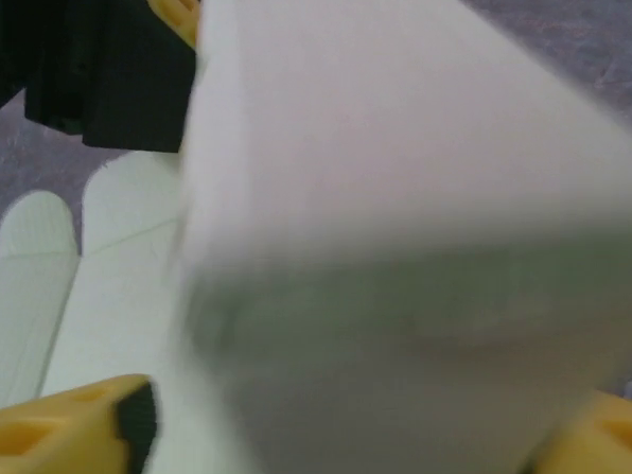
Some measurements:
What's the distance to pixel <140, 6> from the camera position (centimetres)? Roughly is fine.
13 centimetres
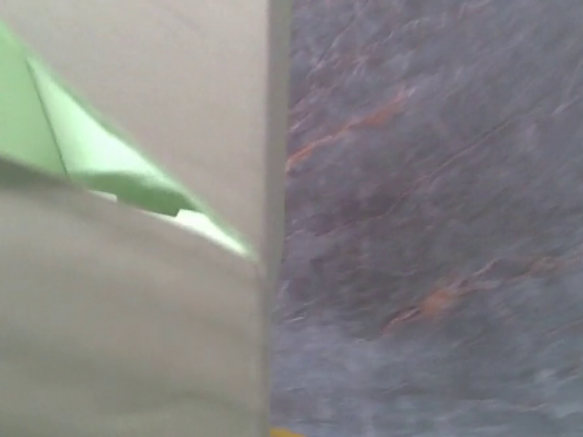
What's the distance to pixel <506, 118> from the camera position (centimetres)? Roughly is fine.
25 centimetres
